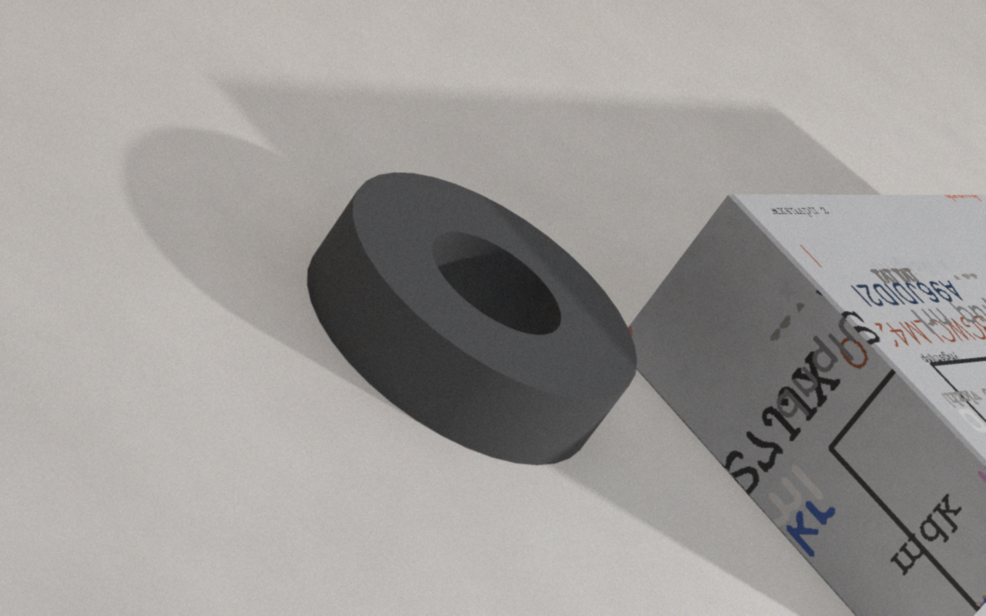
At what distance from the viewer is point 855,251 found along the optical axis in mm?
626

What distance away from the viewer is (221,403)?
52.1 centimetres

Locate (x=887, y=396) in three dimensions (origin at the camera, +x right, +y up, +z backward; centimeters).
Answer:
(8.4, -1.9, -58.9)

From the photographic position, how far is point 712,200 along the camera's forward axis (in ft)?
2.402

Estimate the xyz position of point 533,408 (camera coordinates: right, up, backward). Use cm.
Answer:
(0.8, -2.0, -55.6)

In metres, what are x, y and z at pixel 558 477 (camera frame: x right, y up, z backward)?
(0.013, -0.035, -0.571)

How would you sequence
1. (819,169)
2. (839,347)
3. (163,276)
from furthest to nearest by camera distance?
(819,169) > (839,347) > (163,276)

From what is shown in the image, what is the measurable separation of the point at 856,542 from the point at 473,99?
16.7cm

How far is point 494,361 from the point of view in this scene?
1.812 ft

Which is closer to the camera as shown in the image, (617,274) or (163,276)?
(163,276)

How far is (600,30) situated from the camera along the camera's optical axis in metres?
0.783

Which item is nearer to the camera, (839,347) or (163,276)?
(163,276)

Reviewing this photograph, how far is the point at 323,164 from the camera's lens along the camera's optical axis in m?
0.622

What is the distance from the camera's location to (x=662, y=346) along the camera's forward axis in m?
0.624

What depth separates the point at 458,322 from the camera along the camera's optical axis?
0.557 m

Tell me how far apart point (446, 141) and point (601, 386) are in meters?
0.118

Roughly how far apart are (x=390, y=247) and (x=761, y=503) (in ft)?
0.352

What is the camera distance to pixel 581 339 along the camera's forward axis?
0.581m

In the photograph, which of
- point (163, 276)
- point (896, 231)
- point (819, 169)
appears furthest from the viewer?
point (819, 169)

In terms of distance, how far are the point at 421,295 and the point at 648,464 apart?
0.073 metres

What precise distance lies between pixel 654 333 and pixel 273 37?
0.388ft

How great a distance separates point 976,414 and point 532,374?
102 millimetres

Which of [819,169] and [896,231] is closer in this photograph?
[896,231]
